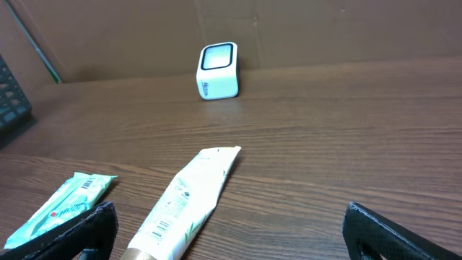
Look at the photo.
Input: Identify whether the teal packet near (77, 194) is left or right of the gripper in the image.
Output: left
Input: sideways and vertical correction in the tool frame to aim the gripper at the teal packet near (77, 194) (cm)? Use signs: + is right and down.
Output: (-21.7, 15.2)
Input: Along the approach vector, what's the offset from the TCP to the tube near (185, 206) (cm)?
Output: 13.8
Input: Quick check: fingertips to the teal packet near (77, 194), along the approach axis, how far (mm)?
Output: 189
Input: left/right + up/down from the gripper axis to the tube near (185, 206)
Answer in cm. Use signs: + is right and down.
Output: (-5.2, 12.3)
